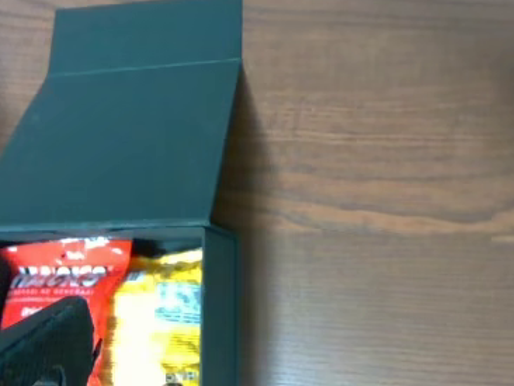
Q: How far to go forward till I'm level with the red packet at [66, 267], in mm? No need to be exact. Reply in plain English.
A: Looking down the gripper's axis, the fingertips are behind the red packet at [66, 267] by 228 mm.
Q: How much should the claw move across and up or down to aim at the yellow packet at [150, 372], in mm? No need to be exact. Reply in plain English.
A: In the wrist camera view, aligning the jaws with the yellow packet at [150, 372] takes a move of 115 mm to the left and 203 mm down.
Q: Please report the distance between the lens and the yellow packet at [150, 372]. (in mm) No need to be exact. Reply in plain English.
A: The distance from the camera to the yellow packet at [150, 372] is 329 mm.
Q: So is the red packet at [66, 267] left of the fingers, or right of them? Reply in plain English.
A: Relative to the gripper, the red packet at [66, 267] is on the left.
